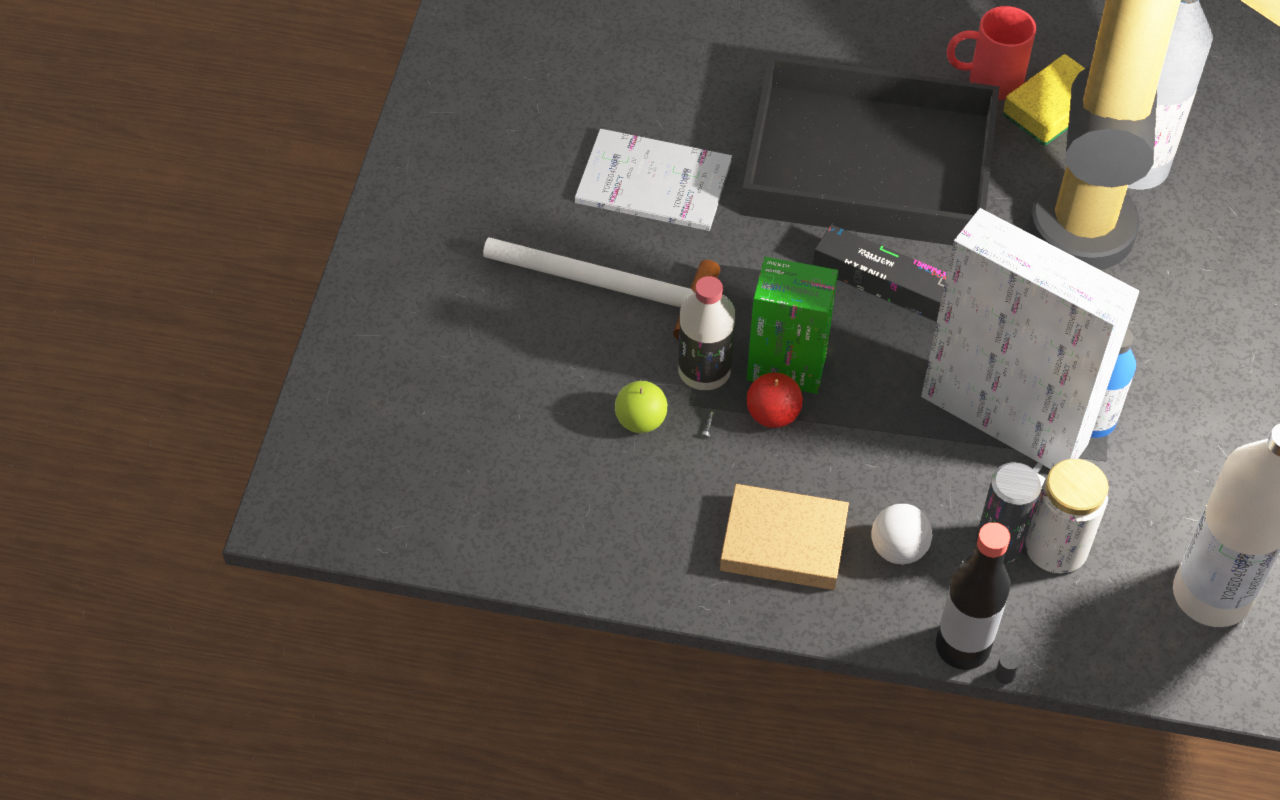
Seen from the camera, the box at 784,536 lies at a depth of 2.30 m.
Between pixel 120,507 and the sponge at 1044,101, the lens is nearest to the sponge at 1044,101.
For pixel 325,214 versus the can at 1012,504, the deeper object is pixel 325,214.
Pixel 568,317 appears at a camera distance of 2.51 m.
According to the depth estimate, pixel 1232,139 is 2.68 m from the camera.
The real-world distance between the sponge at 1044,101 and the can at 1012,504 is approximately 0.68 m.
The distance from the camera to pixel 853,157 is 2.65 m.
